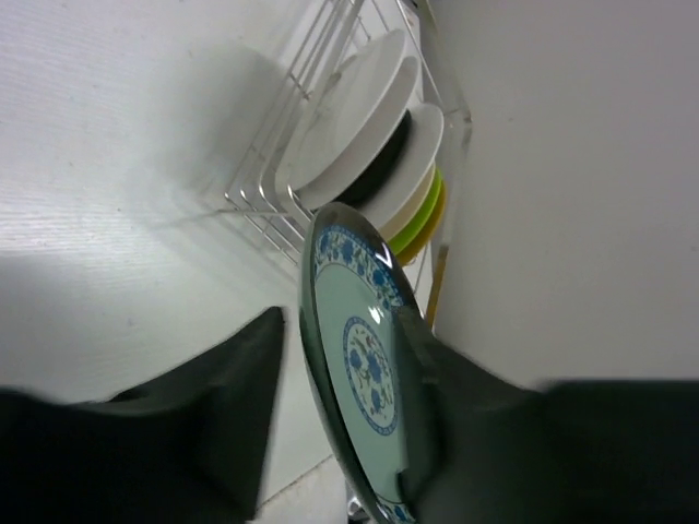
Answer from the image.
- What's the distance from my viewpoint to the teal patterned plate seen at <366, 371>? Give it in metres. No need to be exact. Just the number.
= 0.18
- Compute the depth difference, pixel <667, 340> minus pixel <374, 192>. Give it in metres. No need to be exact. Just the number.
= 0.20
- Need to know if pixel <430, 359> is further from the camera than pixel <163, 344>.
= no
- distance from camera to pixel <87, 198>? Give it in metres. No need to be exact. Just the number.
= 0.30
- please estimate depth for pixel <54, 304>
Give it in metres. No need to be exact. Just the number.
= 0.28
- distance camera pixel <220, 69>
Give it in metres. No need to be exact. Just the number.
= 0.40
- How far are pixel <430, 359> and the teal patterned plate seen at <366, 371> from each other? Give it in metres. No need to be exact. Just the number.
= 0.09
